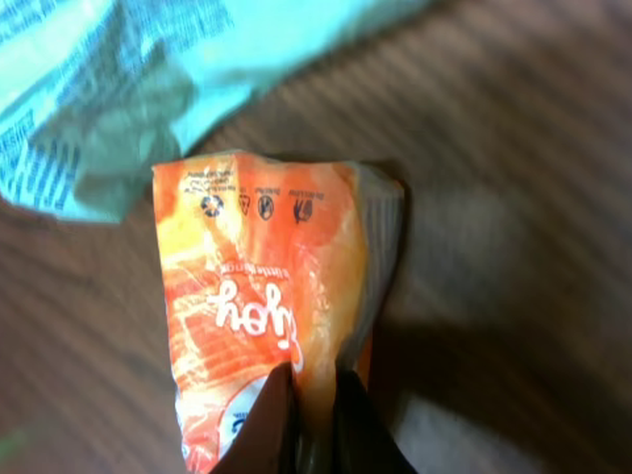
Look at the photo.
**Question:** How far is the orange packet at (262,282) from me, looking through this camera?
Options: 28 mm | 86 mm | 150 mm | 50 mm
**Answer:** 86 mm

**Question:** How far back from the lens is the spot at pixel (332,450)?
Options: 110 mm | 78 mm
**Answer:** 78 mm

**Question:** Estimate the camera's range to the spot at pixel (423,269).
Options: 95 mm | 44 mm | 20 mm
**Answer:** 95 mm

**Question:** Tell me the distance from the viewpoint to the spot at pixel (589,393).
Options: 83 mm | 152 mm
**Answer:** 83 mm

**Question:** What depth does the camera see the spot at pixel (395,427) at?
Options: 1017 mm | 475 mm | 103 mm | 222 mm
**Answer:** 103 mm

